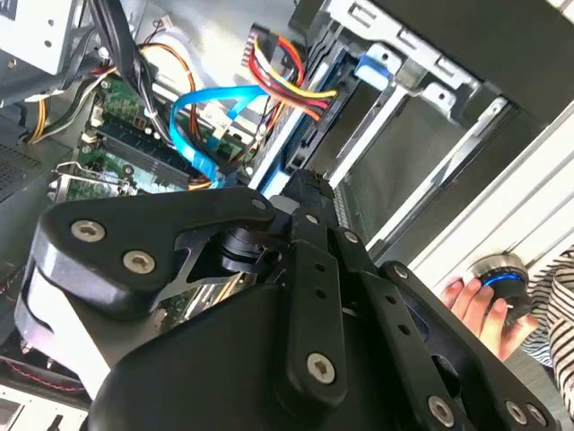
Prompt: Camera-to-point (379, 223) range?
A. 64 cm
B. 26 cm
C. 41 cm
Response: B

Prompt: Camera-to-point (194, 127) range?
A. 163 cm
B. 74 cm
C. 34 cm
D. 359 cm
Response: C

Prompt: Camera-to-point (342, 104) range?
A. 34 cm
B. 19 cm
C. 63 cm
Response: B

